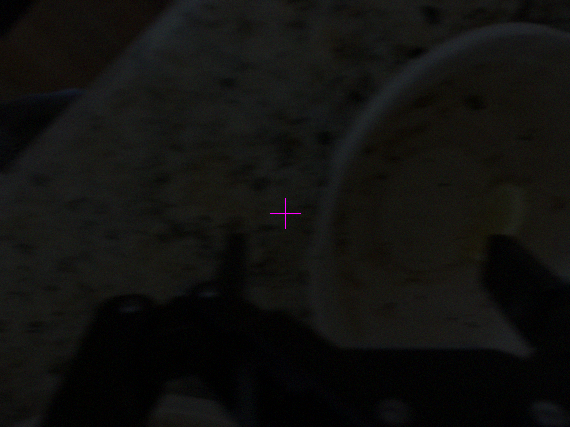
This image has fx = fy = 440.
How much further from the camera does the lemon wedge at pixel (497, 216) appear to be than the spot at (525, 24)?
0.079 metres

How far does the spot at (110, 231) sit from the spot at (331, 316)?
0.122 metres

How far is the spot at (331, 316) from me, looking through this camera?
0.212 metres

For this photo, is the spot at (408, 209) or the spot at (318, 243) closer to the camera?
the spot at (318, 243)

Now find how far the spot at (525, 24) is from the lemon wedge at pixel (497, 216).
0.120 metres

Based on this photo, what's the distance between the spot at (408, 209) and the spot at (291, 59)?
0.116 metres

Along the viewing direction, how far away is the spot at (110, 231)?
0.228 metres

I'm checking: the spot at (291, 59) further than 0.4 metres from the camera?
no

